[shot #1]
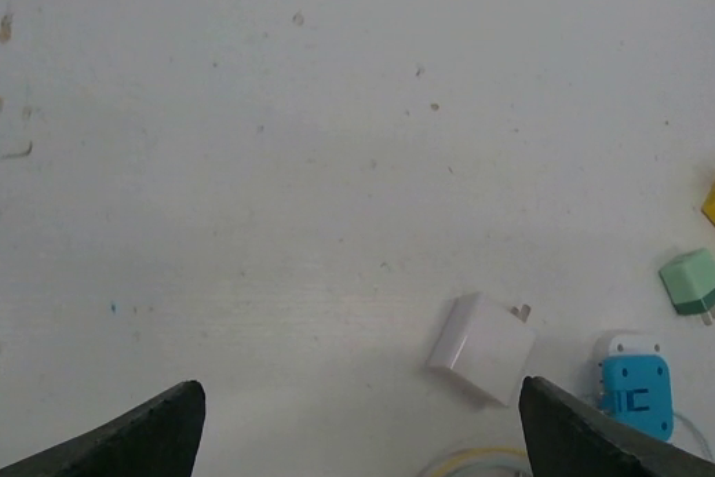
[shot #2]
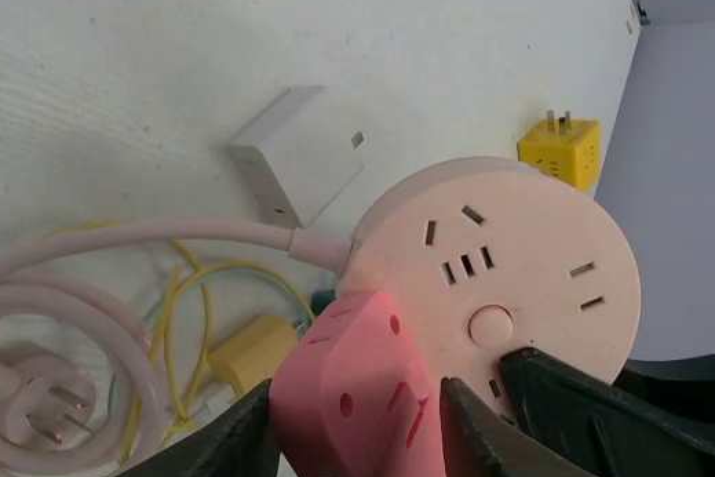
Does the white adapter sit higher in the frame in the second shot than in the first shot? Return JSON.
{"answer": "yes"}
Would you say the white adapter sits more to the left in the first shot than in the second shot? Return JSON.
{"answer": "no"}
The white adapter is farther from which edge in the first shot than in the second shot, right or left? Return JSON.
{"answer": "left"}
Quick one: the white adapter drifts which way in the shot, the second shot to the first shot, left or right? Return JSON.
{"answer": "right"}
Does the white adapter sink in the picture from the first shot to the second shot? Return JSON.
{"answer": "no"}
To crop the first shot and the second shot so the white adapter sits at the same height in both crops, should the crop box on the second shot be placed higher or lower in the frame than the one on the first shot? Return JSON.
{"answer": "higher"}
